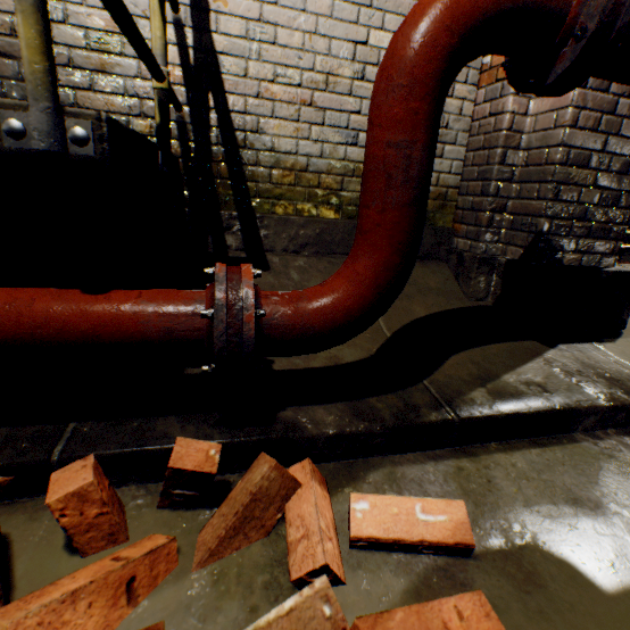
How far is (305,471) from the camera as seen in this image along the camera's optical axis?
1.05 m

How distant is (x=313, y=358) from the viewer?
1.62 m

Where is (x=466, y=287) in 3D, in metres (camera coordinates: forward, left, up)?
(2.28, -0.98, 0.18)

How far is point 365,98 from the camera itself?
2.24 metres

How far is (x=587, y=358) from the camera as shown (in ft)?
6.17

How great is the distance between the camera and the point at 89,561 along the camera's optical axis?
0.88 m

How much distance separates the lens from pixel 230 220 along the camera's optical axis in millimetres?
2210

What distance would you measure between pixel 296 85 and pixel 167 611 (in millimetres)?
2400

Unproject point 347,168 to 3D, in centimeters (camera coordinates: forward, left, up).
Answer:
(236, -22, 95)

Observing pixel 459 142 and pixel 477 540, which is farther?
pixel 459 142

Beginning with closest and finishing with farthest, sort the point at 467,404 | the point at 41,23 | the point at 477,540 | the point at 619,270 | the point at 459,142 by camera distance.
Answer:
the point at 41,23 < the point at 477,540 < the point at 467,404 < the point at 619,270 < the point at 459,142

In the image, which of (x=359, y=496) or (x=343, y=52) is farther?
(x=343, y=52)

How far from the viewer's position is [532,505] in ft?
3.60

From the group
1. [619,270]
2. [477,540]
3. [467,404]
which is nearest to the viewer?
[477,540]

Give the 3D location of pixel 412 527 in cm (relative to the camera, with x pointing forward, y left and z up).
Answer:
(93, -25, -55)

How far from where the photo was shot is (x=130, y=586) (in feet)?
2.59

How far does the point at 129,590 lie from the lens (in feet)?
2.58

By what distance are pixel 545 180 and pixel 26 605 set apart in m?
2.57

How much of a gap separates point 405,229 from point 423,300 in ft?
3.86

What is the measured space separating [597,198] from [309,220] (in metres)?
1.71

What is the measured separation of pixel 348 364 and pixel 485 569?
2.86 feet

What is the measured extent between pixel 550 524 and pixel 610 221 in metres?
1.94
